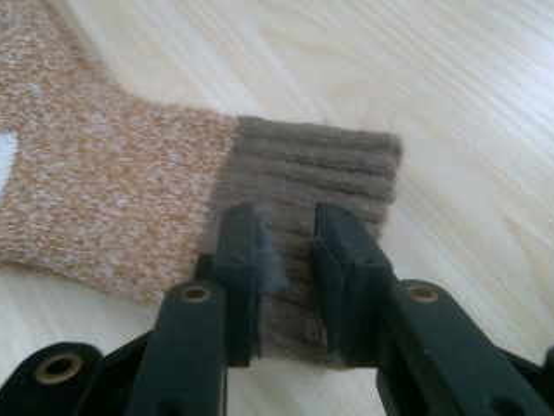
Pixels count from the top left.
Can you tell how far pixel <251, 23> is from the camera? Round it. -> It's 0.21 m away.
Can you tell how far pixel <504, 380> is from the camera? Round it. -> It's 0.05 m away.
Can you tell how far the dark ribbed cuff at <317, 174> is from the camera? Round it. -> It's 0.16 m away.
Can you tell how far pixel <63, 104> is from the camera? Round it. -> It's 0.17 m away.
